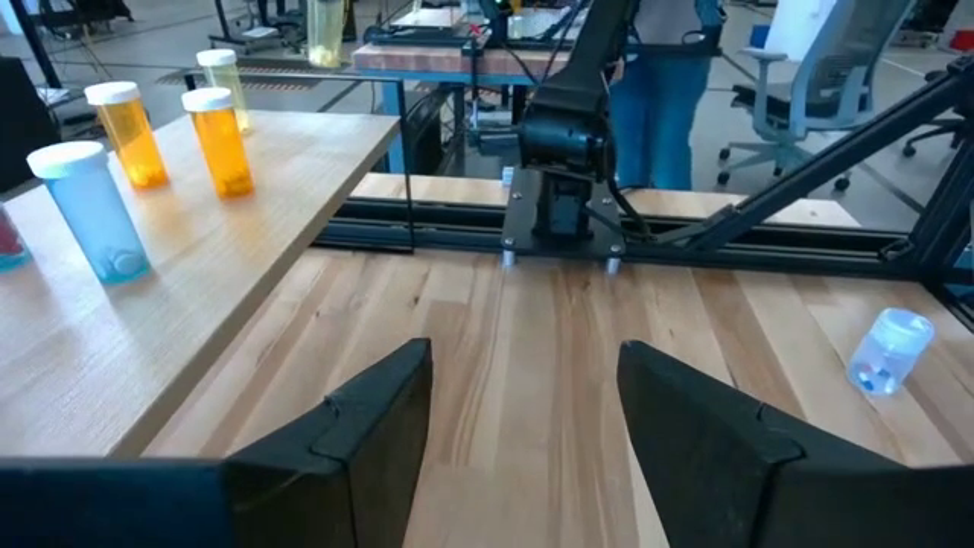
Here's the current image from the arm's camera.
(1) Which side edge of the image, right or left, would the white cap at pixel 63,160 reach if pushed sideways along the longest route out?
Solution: right
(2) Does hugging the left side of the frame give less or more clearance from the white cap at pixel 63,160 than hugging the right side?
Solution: less
